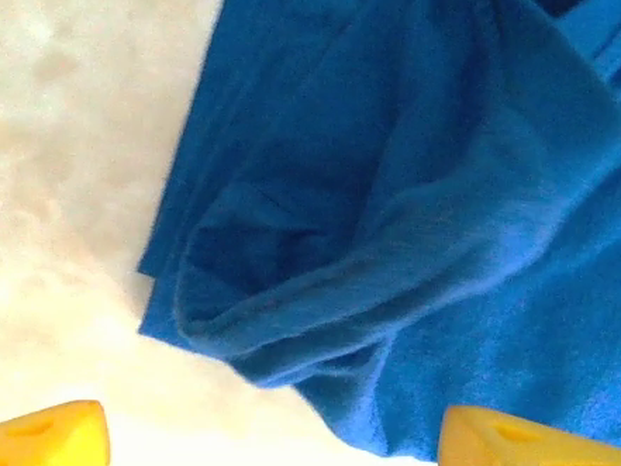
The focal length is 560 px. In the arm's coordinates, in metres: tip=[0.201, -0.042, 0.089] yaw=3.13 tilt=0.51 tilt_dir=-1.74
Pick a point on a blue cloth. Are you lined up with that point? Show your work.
Blue cloth: at (452, 45)
Going straight down, the gripper lands at: (256, 370)
Gap right in the picture ~ 0.054 m
Gap up in the picture ~ 0.088 m
Picture right, in the arm's axes = (cos(yaw), sin(yaw)) = (cos(3.13), sin(3.13)) = (-1.000, 0.012)
Picture up, in the arm's axes = (-sin(yaw), cos(yaw)) = (-0.012, -1.000)
Move = gap right * picture right + gap up * picture up = 0.054 * (-1.000, 0.012) + 0.088 * (-0.012, -1.000) = (-0.055, -0.087) m
Goal = tip + move = (0.201, -0.042) + (-0.055, -0.087) = (0.146, -0.129) m
Distance to move = sqrt((-0.055)**2 + (-0.087)**2) = 0.103 m
Lined up (within 0.02 m)? 0.103 >= 0.02, so no
